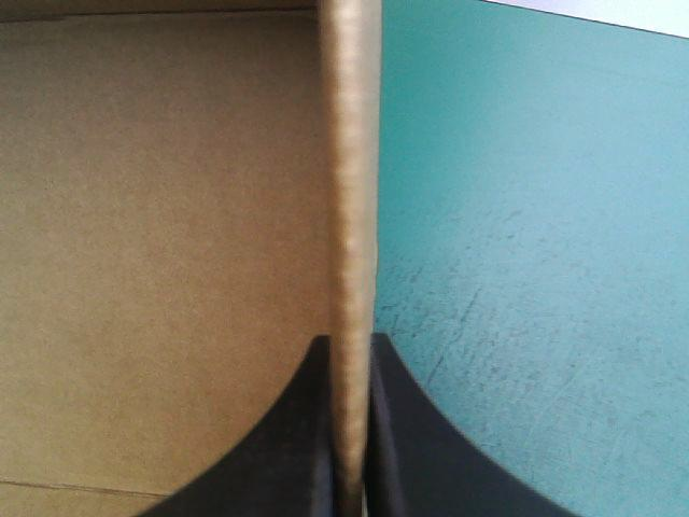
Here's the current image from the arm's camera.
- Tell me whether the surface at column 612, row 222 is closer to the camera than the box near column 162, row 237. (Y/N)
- N
